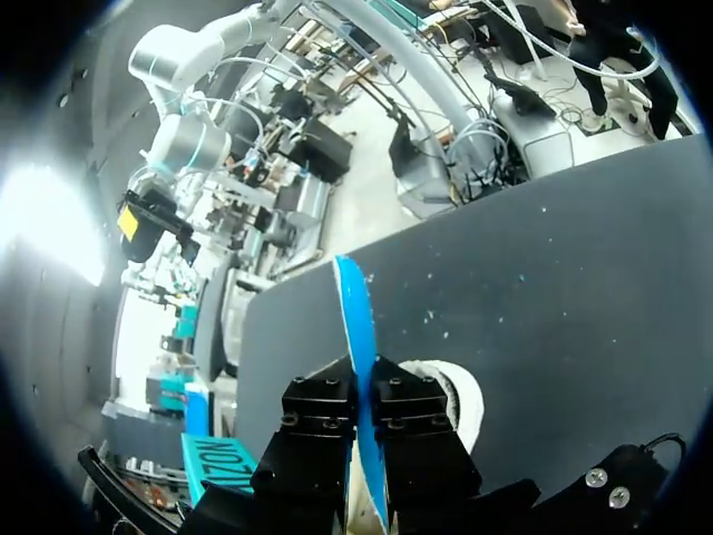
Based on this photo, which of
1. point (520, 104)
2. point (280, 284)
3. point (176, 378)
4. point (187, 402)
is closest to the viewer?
point (280, 284)

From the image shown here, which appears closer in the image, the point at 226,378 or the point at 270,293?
the point at 270,293

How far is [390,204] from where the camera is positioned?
1467 mm

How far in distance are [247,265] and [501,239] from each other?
337.9 centimetres

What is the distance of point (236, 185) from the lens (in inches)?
69.83

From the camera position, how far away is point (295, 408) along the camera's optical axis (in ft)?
0.240

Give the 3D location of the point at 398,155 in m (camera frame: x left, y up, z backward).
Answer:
(-0.144, 0.478, -0.862)

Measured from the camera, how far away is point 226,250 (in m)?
3.446

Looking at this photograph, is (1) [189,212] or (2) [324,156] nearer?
(1) [189,212]

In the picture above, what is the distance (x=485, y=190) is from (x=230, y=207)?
390.4 cm

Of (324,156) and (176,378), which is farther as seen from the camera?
(324,156)

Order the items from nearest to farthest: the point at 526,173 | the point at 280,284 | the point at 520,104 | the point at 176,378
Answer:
1. the point at 280,284
2. the point at 520,104
3. the point at 526,173
4. the point at 176,378

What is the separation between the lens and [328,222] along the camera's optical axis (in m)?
1.991

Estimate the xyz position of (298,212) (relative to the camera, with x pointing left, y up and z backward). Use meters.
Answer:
(0.524, 0.497, -1.819)

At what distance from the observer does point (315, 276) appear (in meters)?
0.379

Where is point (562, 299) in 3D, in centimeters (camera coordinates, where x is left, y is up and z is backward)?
(-14.5, -1.9, -12.5)

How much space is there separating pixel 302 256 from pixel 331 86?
323.8 cm

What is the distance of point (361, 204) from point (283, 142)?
42.10 inches

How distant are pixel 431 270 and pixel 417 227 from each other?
0.057m

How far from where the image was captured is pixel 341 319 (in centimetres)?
29.6

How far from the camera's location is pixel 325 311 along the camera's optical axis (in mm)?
326

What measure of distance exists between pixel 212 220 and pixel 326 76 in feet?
10.272

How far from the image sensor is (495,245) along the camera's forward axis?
18.0 centimetres
